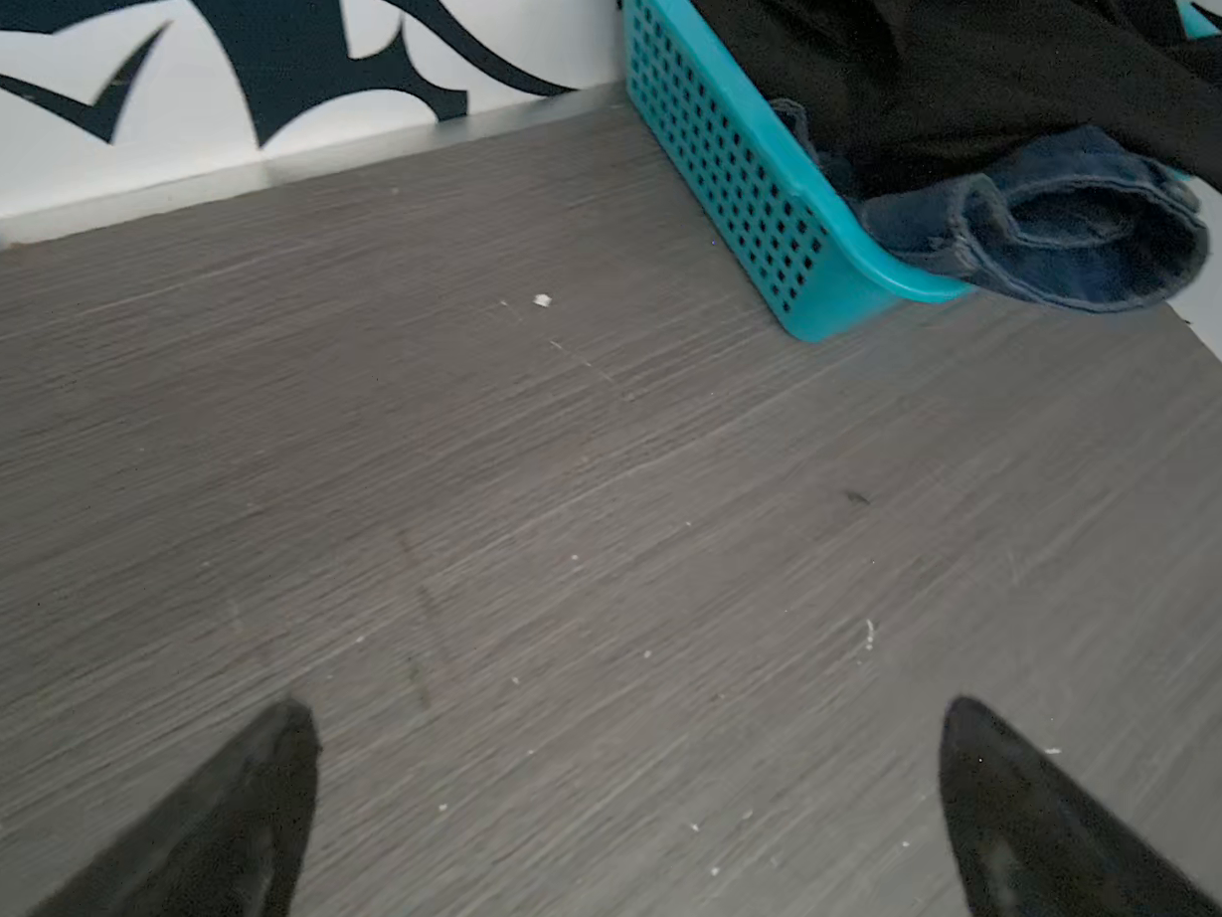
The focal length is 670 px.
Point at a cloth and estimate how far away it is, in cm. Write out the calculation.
Location: (1074, 228)
Endpoints: (929, 271), (1193, 192)
Size in the image = sqrt((1193 - 929)^2 + (271 - 192)^2) = 276 px
Real size: about 10.3 cm
Depth = focal length * real size / size in the image = 670 * 10.3 / 276 = 25.0 cm
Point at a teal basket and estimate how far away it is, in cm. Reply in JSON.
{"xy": [828, 277], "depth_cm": 30.8}
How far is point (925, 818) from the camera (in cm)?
27.0
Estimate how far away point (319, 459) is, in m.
0.286
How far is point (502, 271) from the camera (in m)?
0.355
